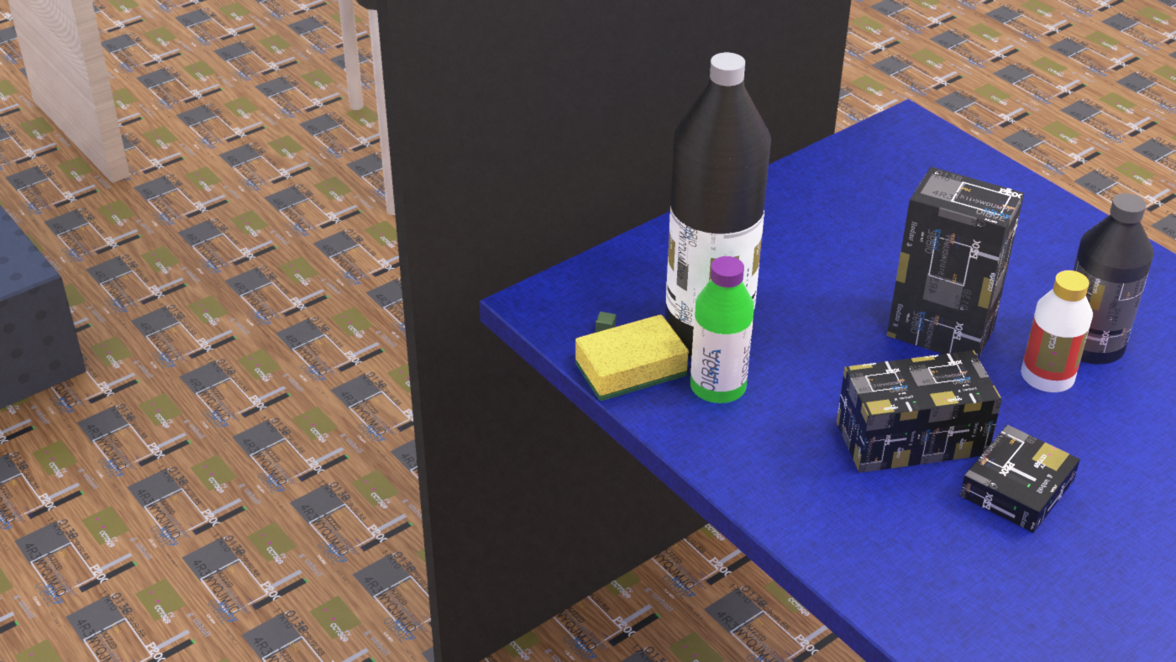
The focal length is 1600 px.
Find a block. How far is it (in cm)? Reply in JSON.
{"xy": [605, 322], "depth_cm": 159.1}
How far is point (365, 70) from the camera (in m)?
3.410
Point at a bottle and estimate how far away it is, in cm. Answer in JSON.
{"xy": [716, 191], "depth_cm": 144.2}
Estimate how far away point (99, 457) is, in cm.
252.2
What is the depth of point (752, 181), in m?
1.445
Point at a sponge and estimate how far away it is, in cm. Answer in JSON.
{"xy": [631, 357], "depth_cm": 152.4}
